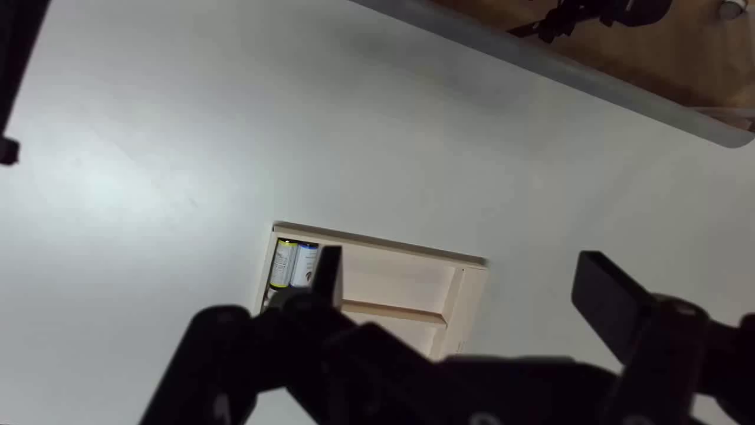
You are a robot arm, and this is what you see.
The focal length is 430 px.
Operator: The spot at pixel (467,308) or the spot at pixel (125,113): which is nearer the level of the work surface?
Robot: the spot at pixel (125,113)
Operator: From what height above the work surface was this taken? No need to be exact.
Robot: approximately 20 inches
